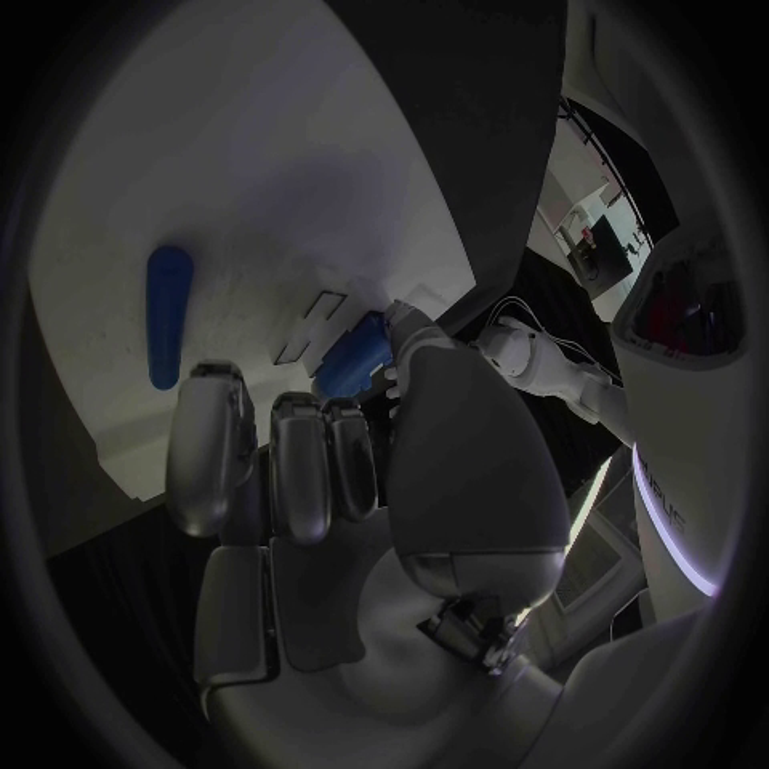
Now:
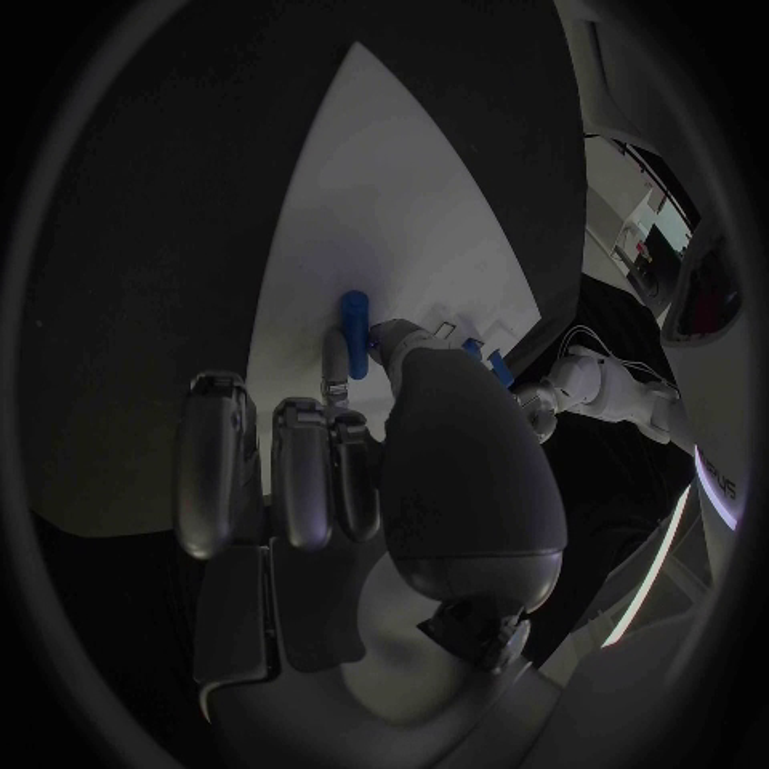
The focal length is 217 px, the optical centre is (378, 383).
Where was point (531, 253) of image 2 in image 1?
[470, 207]
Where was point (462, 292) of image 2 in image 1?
[358, 247]
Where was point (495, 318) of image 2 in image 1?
[416, 283]
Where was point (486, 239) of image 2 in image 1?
[397, 168]
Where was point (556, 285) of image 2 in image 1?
[497, 254]
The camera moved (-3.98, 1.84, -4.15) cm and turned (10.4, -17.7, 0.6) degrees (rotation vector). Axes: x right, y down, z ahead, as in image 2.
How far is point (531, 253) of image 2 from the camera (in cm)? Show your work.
Same point in image 1: (470, 207)
Lens distortion: too large to triangulate
Estimated depth ≈ 15.3 cm
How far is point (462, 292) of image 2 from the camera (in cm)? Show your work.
Same point in image 1: (358, 247)
Lens distortion: too large to triangulate
Estimated depth ≈ 14.7 cm
